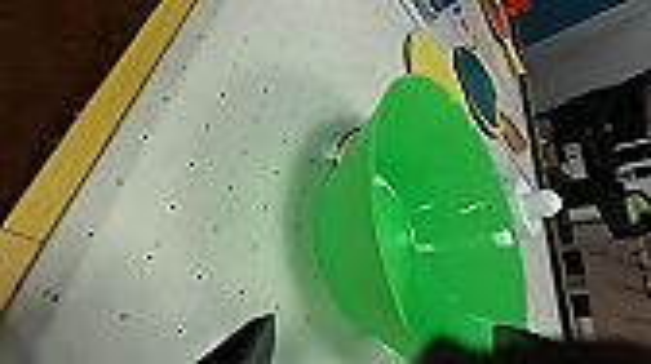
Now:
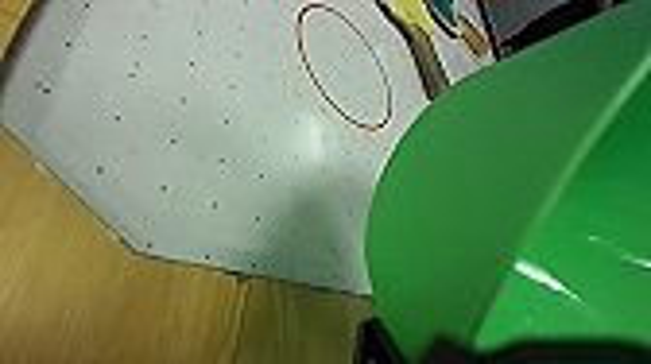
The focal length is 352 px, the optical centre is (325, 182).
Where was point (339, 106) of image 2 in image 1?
hidden
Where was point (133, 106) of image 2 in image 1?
[140, 296]
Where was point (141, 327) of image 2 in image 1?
out of view
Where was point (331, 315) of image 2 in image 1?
out of view
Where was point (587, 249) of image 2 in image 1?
out of view
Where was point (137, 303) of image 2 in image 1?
out of view
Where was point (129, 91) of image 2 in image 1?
[140, 277]
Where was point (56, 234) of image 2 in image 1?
out of view
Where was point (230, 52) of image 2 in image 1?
[257, 204]
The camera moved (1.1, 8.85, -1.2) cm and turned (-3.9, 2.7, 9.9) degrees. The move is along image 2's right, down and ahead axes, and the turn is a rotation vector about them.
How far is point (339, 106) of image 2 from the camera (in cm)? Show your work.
Match in image 1: hidden, so can't triangulate
Depth by eye ≈ 28.6 cm
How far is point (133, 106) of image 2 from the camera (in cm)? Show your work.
Match in image 1: (140, 296)
Lens distortion: small
Corrected for the turn = (140, 296) rotated by (3.9, -2.7, -9.9) degrees = (143, 304)
Disparity in y = 304 - 106 = 198 px
Pixels from centre = 304 - 182 = 122 px
Depth = (focal length * move down - pixels from centre * move ahead) / disparity = (352 * 8.85 - 122 * (-1.2)) / 198 = (3115.2 - (-146.4)) / 198 = 3261.6 / 198 = 16.5 cm
